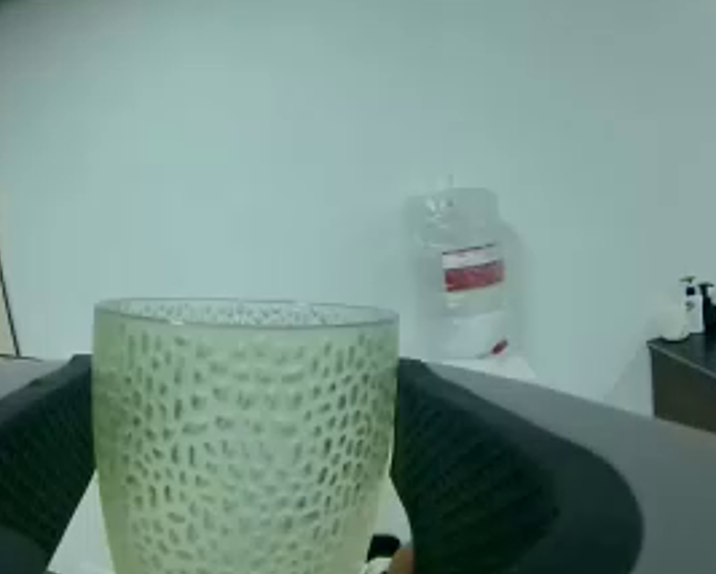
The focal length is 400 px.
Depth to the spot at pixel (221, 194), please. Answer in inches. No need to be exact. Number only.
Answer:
50
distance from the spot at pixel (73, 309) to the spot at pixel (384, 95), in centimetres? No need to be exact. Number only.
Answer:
141
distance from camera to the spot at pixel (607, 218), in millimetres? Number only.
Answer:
1255
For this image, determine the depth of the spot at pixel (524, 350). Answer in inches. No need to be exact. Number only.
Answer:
52
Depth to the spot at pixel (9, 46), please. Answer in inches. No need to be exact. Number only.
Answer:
47
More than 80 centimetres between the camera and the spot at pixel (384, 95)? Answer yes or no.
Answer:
yes
